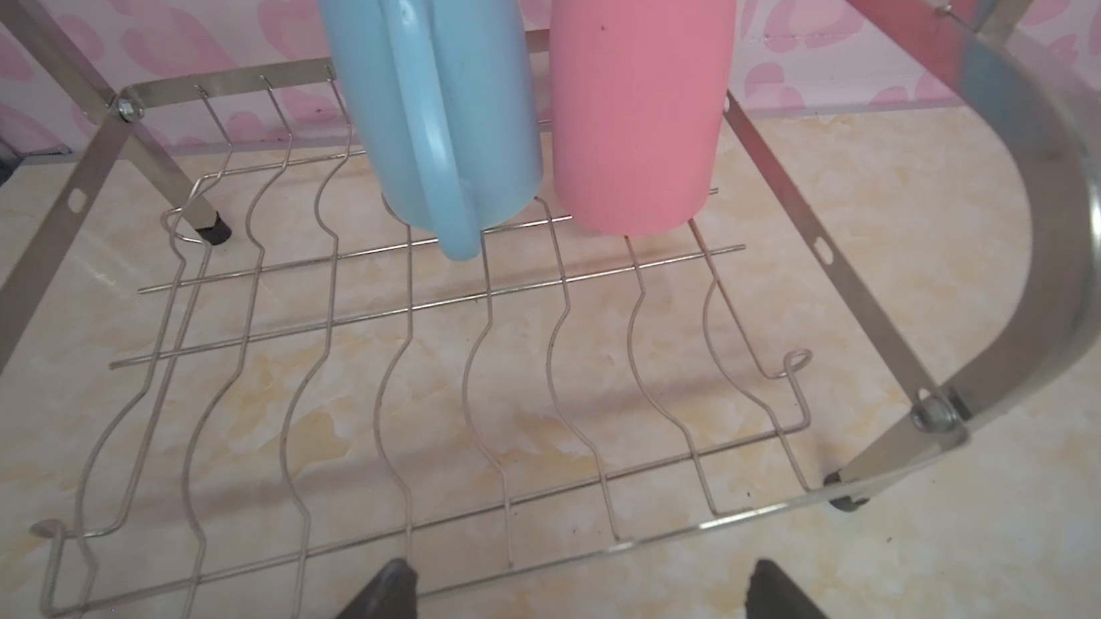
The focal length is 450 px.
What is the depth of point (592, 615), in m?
0.178
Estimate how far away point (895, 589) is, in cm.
18.1
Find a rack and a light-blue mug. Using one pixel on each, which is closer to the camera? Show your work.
Rack: at (951, 25), depth ≈ 10.8 cm
Light-blue mug: at (417, 5), depth ≈ 14.1 cm
Compare the depths: 10.8 < 14.1
Closer: rack
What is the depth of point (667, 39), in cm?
15.2
